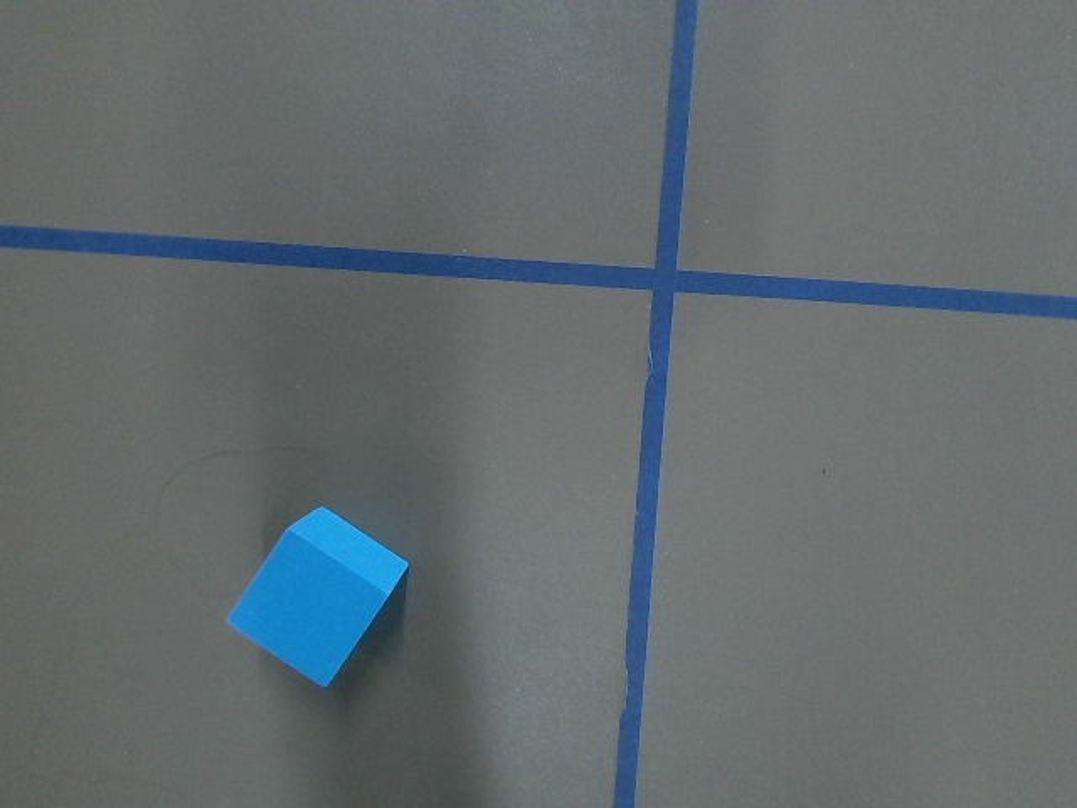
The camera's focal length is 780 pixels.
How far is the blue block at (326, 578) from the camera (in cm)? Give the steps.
Real size ≈ 6.7 cm
Endpoints: (275, 656), (359, 530)
Size in the image = √((359 - 275)² + (656 - 530)²) = 151 px
Distance = focal length × real size / size in the image = 780 × 6.7 / 151 = 34.6 cm
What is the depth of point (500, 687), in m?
0.379
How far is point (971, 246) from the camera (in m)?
0.369
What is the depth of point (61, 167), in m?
0.364
